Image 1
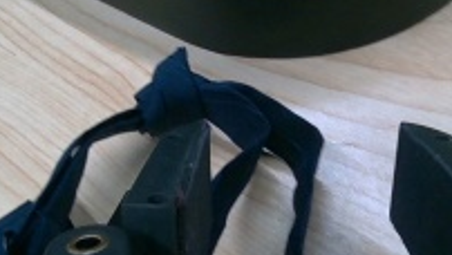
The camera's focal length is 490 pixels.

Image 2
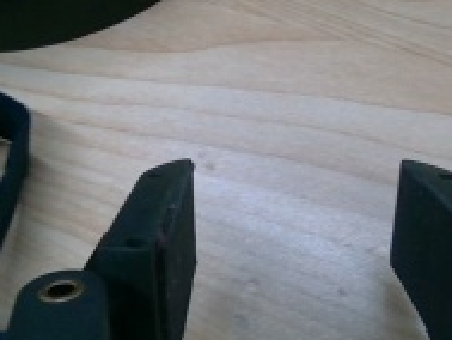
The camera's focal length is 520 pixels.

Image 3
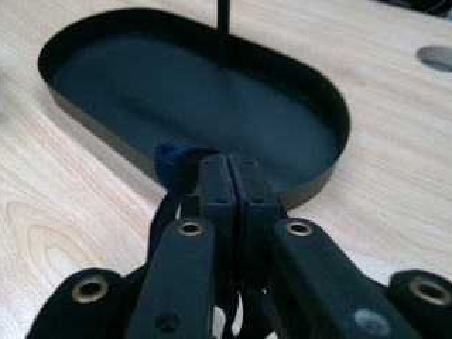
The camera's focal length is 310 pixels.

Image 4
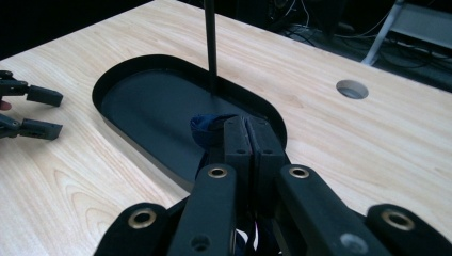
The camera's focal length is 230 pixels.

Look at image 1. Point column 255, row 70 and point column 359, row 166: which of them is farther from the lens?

point column 255, row 70

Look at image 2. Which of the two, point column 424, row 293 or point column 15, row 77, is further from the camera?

Point column 15, row 77 is further away.

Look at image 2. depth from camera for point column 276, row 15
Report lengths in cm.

The camera is 16.1 cm from point column 276, row 15.

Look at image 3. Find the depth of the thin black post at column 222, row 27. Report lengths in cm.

I'd say 27.4 cm.

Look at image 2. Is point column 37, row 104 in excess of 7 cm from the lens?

Yes.

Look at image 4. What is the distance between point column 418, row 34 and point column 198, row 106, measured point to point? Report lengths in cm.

Somewhere around 152.5 cm.

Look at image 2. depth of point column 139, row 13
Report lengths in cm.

It's about 17.0 cm away.

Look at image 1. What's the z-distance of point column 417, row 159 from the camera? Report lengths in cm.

Depth: 8.7 cm.

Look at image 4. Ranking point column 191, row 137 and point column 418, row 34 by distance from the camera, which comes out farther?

Point column 418, row 34 is further.

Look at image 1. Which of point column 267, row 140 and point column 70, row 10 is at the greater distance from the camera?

Looks like point column 70, row 10.

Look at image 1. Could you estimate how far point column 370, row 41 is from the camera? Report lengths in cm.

The depth is 15.4 cm.

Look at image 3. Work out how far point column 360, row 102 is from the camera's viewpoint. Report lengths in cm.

28.1 cm or so.

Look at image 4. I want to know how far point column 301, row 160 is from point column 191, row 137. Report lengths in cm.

~14.2 cm

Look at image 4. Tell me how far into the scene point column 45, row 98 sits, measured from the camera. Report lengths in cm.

It's about 33.5 cm away.

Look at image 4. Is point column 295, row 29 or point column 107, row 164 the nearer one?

Point column 107, row 164 is closer to the camera.

